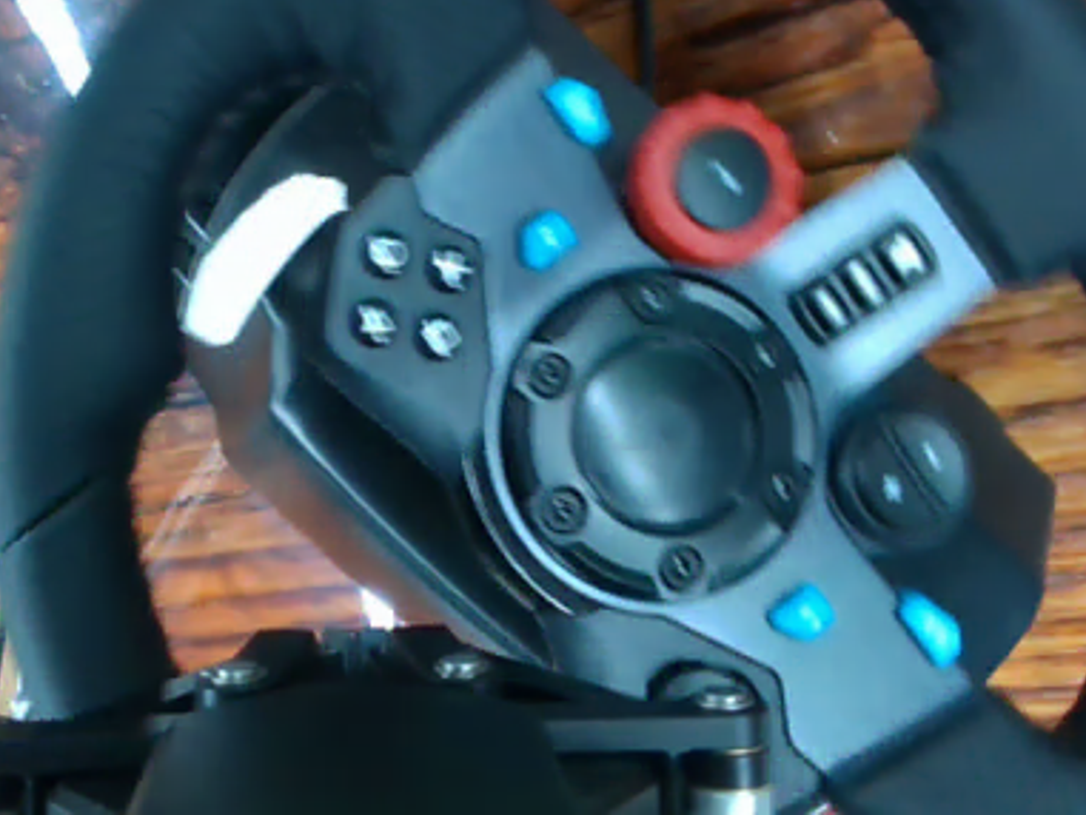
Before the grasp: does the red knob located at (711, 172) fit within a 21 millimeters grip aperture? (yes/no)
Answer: no
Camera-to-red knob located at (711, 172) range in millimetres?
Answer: 249 millimeters
